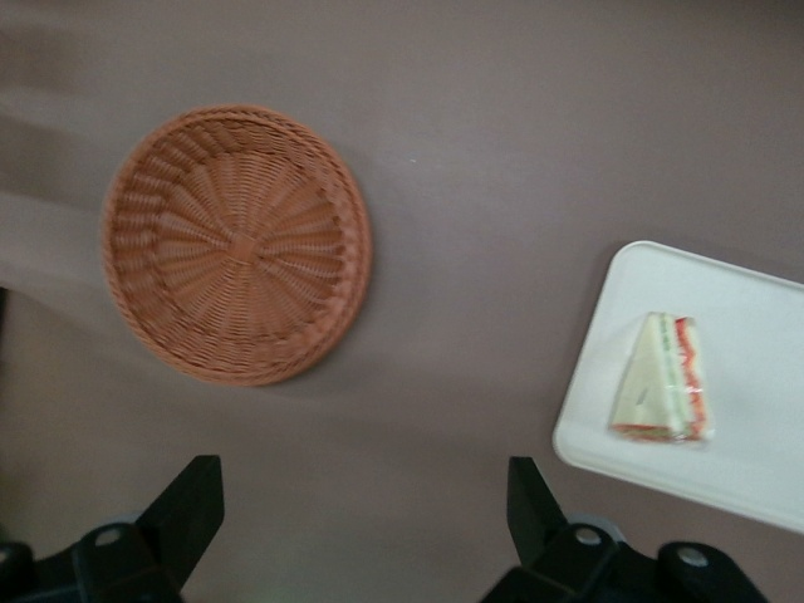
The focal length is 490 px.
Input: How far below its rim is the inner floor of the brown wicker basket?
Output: 4.2 cm
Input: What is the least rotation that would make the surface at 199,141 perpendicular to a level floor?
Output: 30°
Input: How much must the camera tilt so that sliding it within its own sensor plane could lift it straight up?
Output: 83°
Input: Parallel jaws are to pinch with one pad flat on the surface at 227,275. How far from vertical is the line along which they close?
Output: 1°
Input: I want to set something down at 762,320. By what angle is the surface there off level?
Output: 1°
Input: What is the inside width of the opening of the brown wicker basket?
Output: 27.4 cm
